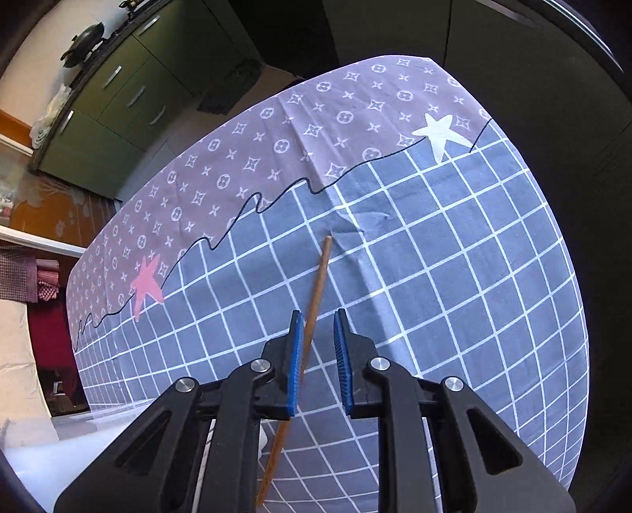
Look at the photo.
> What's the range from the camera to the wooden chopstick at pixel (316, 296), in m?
0.139
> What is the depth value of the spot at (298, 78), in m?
1.043
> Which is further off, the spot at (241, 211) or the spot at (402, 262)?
spot at (241, 211)
